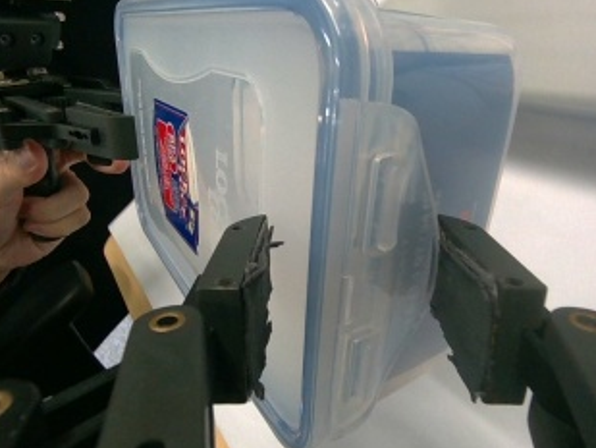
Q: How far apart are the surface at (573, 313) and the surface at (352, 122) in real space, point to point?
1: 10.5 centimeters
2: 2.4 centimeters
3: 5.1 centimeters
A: 3
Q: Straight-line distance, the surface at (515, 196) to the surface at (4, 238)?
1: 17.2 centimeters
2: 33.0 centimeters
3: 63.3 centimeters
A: 2
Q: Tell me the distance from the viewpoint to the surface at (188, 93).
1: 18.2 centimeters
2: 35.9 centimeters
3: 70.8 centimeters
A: 1
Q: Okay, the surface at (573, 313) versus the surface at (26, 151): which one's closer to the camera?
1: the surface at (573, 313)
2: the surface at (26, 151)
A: 1
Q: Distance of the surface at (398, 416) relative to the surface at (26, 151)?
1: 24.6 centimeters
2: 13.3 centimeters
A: 1
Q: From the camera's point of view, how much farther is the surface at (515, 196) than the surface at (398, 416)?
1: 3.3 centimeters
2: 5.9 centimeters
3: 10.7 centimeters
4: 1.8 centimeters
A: 1
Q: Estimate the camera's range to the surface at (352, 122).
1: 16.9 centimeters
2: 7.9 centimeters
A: 2
